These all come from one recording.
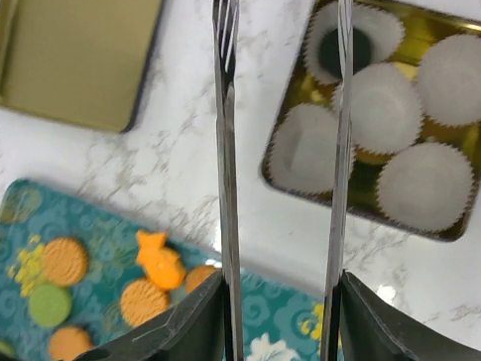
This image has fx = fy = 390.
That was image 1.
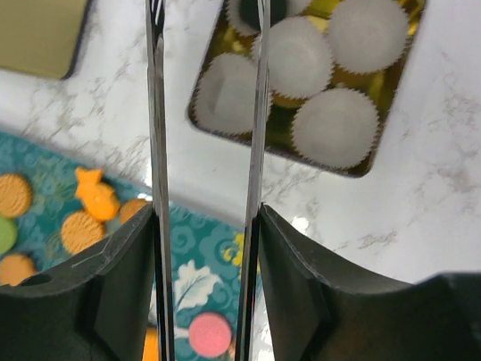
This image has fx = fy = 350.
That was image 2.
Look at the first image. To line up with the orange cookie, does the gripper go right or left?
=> left
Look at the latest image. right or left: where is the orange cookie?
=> left
